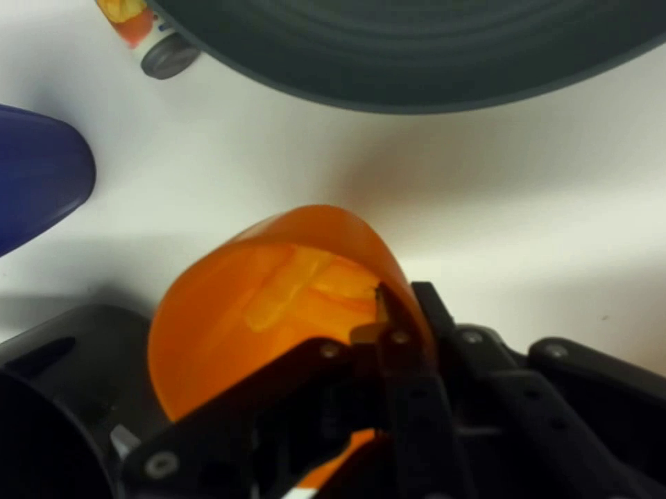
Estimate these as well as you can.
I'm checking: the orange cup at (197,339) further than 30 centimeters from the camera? No
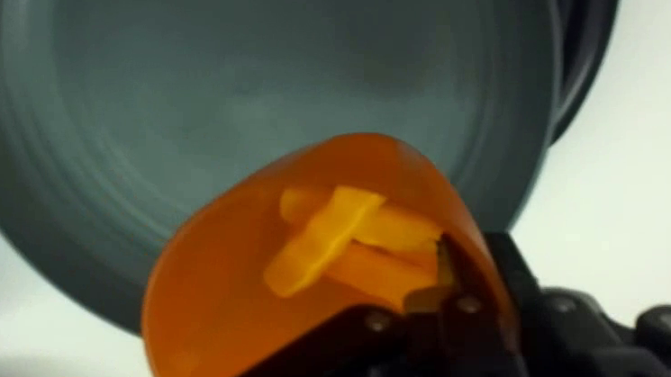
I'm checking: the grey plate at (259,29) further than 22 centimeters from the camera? Yes
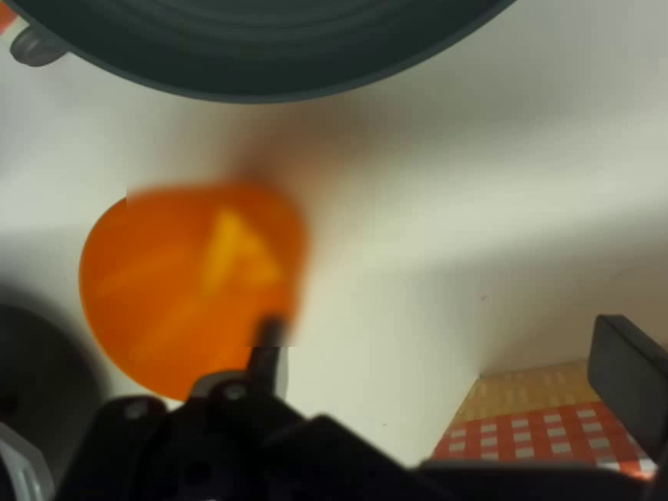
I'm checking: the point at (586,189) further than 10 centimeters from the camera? Yes
